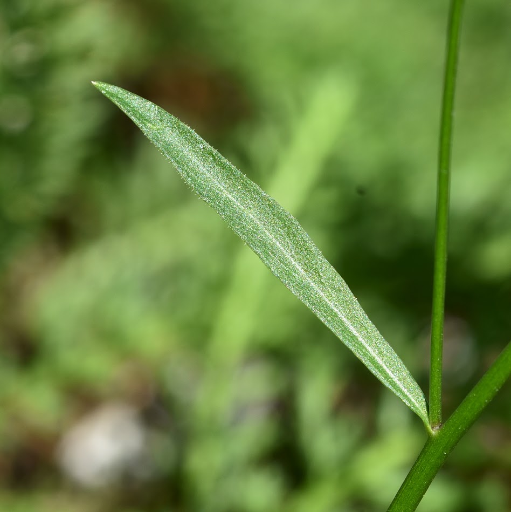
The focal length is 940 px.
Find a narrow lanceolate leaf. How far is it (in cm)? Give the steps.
Position in the image: (271, 241)
Edge pixels: (98, 82), (425, 422)
Span in pixels = √((425 − 98)² + (422 − 82)²) = 472 px
True span ≈ 3.8 cm
Depth = focal length × true span / span in pixels = 940 × 3.8 / 472 = 7.6 cm
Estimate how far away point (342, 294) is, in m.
0.076
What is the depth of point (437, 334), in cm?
7.4
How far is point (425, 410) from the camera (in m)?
0.074
